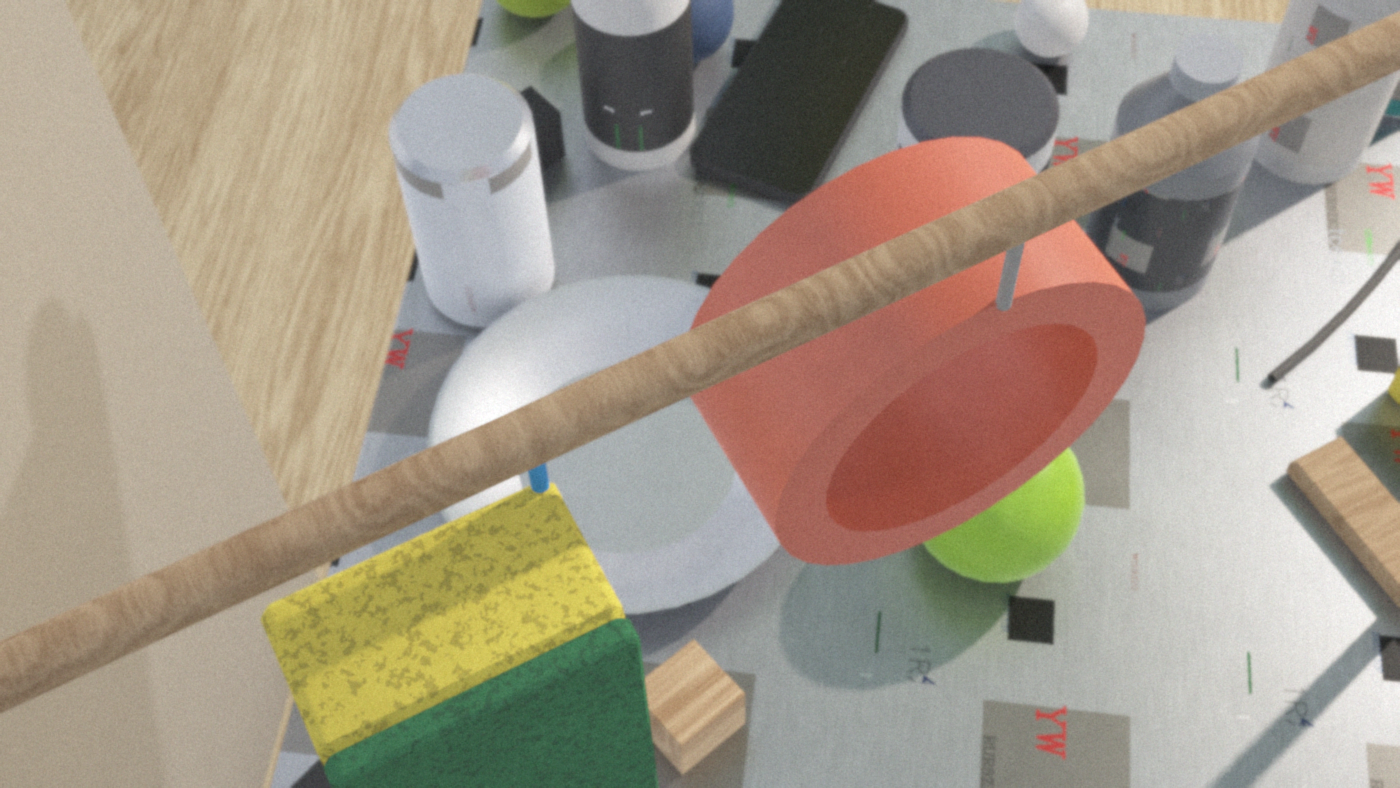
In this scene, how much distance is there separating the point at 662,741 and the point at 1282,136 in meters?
0.455

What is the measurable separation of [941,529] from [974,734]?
0.335 meters

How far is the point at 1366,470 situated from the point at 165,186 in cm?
161.8

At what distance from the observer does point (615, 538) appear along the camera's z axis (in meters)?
0.830

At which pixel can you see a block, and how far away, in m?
(692, 706), 0.752 m

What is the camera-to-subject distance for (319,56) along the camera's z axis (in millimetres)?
2223

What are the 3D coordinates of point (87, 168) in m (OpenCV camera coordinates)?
(-0.411, -0.151, 1.194)

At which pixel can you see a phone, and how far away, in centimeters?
(798, 95), 97.1 centimeters

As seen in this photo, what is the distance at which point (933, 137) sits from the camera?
82.0cm

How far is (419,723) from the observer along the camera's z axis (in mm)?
323

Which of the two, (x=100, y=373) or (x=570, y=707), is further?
(x=100, y=373)

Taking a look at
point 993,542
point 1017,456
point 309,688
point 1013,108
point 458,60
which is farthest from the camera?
point 458,60

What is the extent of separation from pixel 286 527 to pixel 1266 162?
0.745m

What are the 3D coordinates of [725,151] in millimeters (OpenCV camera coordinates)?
(14, -130, 950)

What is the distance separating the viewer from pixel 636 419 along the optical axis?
1.104ft

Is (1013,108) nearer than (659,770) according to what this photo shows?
No

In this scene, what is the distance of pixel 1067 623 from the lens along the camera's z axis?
80.7 cm

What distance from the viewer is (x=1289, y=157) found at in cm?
93.0

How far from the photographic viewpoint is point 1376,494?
2.712 feet
